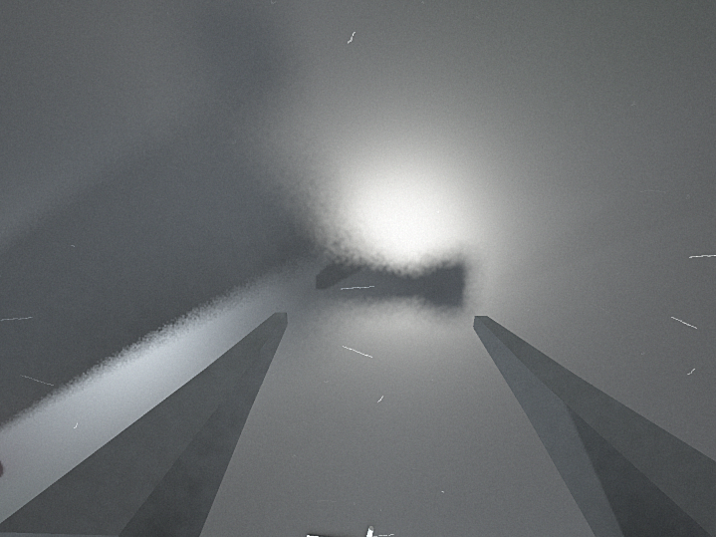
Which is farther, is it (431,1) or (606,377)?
(606,377)

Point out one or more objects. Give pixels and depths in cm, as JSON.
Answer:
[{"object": "hex key", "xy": [319, 536], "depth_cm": 23.0}]

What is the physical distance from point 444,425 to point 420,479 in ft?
0.164

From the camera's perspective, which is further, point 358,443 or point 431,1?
point 358,443

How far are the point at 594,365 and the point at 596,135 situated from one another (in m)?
0.142

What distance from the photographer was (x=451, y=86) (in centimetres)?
14.9

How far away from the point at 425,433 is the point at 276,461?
108mm

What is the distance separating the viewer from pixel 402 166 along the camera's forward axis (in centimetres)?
15.9

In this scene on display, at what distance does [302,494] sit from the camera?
220 millimetres

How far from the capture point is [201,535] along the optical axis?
0.229 m

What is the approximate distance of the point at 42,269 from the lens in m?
0.170

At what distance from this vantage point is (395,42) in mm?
144

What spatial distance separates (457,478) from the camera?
0.218 meters

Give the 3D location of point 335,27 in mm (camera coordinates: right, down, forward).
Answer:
(-11, -116, 142)

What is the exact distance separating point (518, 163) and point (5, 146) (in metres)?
0.270

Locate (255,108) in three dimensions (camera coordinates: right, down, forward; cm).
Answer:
(-5.2, -8.2, 15.0)

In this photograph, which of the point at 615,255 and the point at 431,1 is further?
the point at 615,255

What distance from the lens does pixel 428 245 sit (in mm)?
171
